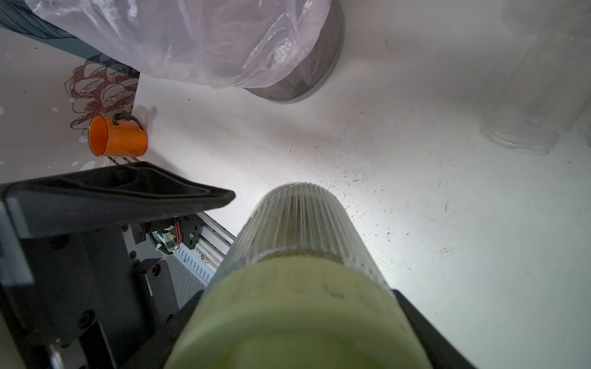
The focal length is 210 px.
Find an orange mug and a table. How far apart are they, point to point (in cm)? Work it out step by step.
Orange mug: pixel (118, 136), depth: about 47.0 cm
Table: pixel (416, 207), depth: about 29.1 cm
Gap in the image plane: about 58.6 cm
Depth gap = 47.0 - 29.1 = 17.9 cm
Straight-line distance = sqrt(gap in the image plane^2 + depth gap^2) = sqrt(58.6^2 + 17.9^2) = 61.3 cm
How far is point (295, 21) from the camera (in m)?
0.161
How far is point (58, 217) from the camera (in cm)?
8.6
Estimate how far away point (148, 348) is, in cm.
6.4
